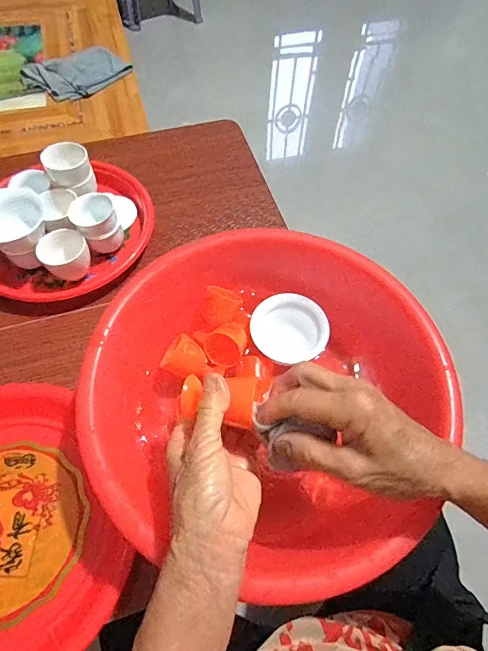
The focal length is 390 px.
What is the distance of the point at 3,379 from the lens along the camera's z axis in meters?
0.537

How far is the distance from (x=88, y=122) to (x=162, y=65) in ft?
5.083

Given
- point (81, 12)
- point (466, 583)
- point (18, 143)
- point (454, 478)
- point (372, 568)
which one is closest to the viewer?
point (454, 478)

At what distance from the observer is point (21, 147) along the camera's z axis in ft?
2.211

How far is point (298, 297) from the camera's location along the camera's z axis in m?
0.429

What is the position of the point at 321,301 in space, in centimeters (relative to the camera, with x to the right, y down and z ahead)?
(8.6, -2.7, 42.9)

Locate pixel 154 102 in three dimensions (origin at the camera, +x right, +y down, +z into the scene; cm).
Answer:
(-47.8, -119.0, 206.0)

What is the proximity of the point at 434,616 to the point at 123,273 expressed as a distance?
542mm

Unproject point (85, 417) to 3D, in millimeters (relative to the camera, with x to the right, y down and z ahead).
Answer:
(-128, 75, 314)

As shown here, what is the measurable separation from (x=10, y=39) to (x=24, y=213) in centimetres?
65.9

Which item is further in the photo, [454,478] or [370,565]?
[370,565]

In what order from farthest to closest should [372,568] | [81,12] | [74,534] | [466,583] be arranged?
[81,12]
[466,583]
[74,534]
[372,568]

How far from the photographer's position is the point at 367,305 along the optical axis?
39.9 centimetres

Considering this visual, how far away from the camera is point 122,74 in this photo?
78.0 centimetres

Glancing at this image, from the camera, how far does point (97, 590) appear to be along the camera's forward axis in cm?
33.5

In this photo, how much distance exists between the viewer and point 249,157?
619 millimetres

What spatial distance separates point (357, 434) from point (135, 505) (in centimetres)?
17.4

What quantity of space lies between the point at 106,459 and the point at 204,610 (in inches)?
5.09

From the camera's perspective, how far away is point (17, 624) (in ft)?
1.075

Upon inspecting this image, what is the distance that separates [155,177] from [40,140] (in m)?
0.267

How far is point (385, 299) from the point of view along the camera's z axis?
0.382 meters

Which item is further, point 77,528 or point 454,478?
point 77,528

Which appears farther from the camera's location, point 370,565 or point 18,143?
point 18,143
